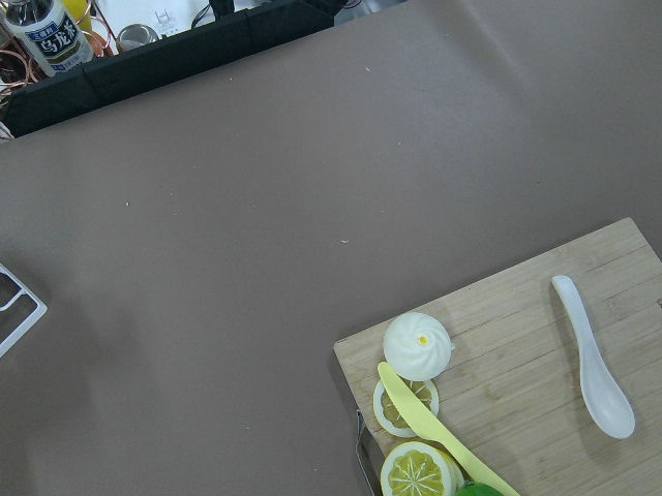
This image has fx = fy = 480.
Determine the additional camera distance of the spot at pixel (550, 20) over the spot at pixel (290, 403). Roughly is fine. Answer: around 15 centimetres
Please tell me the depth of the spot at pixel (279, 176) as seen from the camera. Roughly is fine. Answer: around 52 centimetres
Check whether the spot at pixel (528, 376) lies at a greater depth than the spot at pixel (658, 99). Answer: no
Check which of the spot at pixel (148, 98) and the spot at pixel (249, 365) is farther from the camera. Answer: the spot at pixel (148, 98)
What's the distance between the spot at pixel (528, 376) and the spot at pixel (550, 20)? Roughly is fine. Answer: around 44 centimetres
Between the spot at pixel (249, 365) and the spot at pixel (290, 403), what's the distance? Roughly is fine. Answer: around 5 centimetres
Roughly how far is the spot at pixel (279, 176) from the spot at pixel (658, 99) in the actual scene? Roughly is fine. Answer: around 45 centimetres
